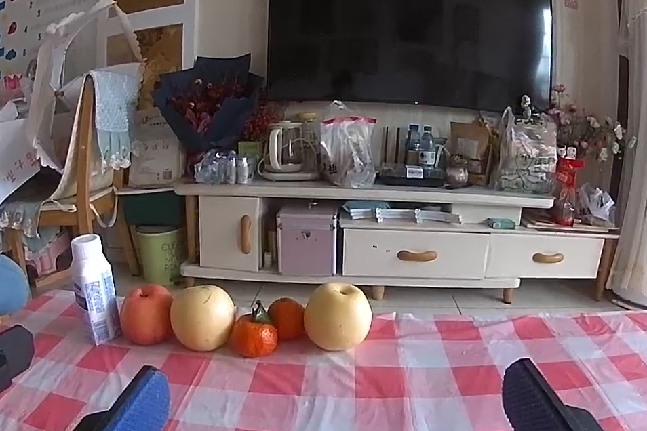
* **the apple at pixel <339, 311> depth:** 462 millimeters.
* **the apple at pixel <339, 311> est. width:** 79 millimeters.
